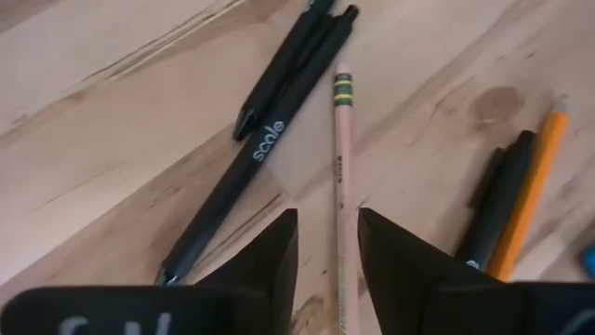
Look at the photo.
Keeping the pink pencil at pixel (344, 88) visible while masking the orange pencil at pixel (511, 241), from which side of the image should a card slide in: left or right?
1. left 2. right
2
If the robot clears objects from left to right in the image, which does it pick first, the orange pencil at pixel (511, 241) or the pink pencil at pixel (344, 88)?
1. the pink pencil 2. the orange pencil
1
